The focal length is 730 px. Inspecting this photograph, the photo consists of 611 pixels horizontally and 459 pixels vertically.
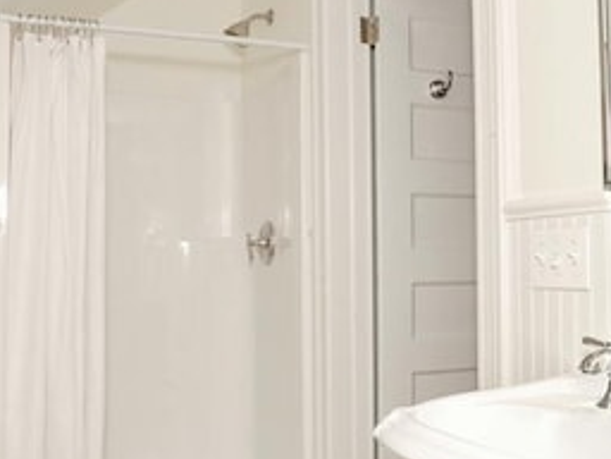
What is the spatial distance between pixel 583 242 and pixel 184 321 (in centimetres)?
191

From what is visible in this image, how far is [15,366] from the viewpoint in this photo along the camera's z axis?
79.4 inches

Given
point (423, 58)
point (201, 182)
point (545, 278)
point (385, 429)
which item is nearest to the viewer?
point (385, 429)

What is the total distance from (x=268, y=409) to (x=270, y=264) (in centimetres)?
57

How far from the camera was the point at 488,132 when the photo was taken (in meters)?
1.59

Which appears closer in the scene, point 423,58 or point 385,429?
point 385,429

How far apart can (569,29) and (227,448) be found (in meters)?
2.15

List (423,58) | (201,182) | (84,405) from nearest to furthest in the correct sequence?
(84,405) < (423,58) < (201,182)

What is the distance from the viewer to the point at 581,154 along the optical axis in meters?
1.37

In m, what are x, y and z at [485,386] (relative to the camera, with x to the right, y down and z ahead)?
(0.39, 0.35, 1.58)

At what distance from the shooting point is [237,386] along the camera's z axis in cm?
297

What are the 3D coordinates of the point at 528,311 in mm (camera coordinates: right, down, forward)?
(444, 167, 1454)

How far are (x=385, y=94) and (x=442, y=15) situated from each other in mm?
379

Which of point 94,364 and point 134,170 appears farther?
point 134,170

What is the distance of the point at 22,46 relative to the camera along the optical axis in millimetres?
2138

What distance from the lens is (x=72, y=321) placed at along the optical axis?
2.09 m

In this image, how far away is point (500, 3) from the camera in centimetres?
155

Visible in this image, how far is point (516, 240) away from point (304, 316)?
111 cm

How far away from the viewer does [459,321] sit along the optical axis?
2521 mm

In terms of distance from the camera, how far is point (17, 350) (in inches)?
79.5

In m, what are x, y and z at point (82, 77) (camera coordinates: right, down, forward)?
(-0.66, -0.44, 2.18)

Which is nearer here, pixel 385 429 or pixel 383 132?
pixel 385 429

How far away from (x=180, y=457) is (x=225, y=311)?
61 cm
